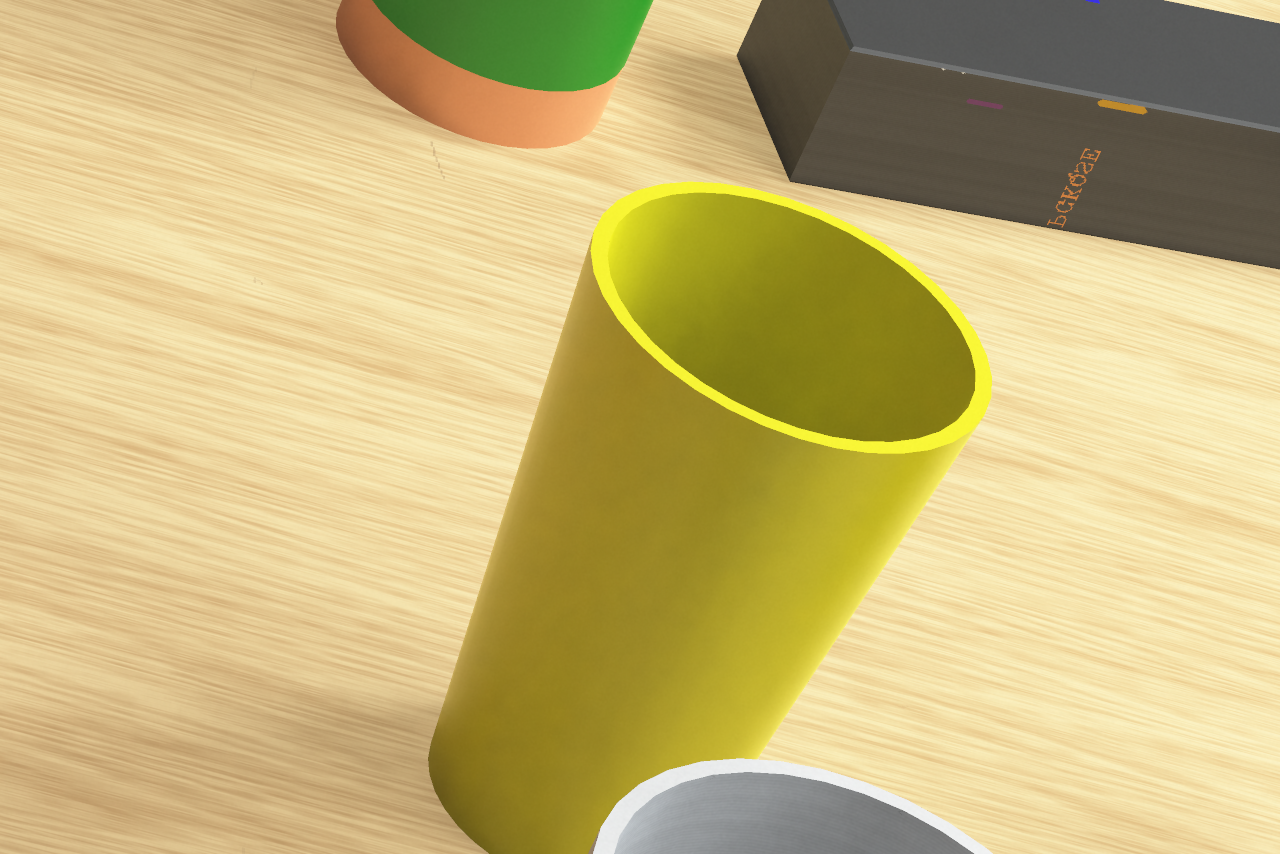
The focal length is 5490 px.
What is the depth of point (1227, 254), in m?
1.218
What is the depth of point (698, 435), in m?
0.892
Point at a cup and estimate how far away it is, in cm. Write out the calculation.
Position in the image: (696, 502)
Edge pixels: (513, 486), (863, 597)
Apparent span = √((863 − 513)² + (597 − 486)²) = 367 px
Physical span ≈ 6.2 cm
Distance from the camera = focal length × physical span ÷ apparent span = 5490 × 6.2 ÷ 367 = 92.7 cm
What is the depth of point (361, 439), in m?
1.041
